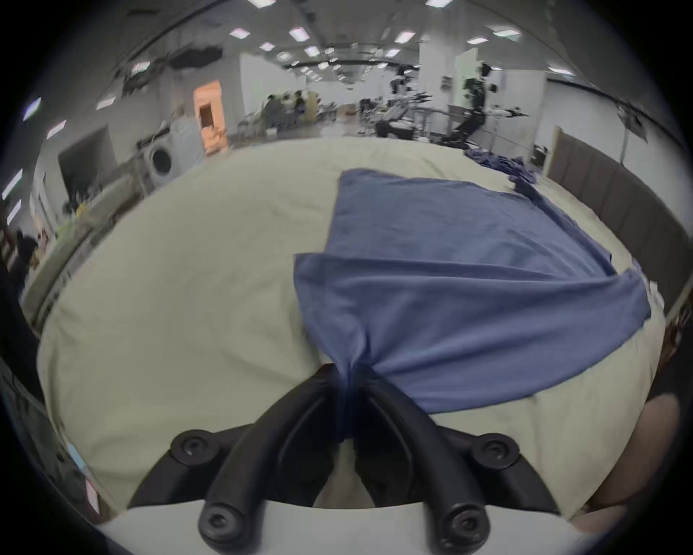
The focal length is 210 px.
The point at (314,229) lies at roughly 22.2 cm from the camera.
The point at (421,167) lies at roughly 42.0 cm from the camera.
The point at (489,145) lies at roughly 244.7 cm from the camera.
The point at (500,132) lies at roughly 208.7 cm from the camera.
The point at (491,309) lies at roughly 16.3 cm from the camera.
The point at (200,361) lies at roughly 11.5 cm from the camera.
